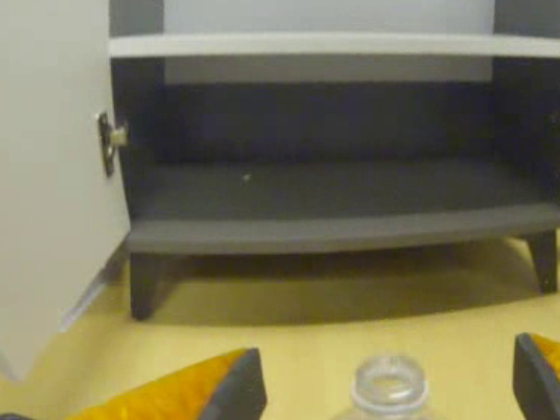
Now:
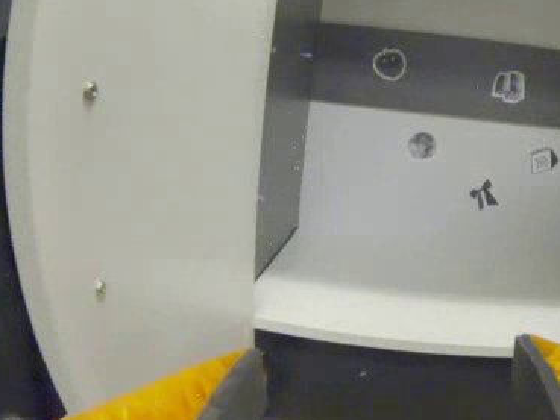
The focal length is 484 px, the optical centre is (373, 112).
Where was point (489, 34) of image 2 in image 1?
out of view
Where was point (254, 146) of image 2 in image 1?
out of view
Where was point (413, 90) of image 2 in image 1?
out of view
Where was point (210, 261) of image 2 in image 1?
out of view
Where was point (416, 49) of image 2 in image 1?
out of view
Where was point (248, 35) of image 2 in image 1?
out of view
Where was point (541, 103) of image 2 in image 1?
out of view
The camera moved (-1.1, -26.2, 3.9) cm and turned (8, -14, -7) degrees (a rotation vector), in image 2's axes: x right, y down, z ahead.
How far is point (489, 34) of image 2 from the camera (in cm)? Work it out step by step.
Match in image 1: out of view, so can't triangulate
Depth: about 66.1 cm
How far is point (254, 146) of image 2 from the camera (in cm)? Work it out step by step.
Match in image 1: out of view, so can't triangulate
Depth: about 39.7 cm
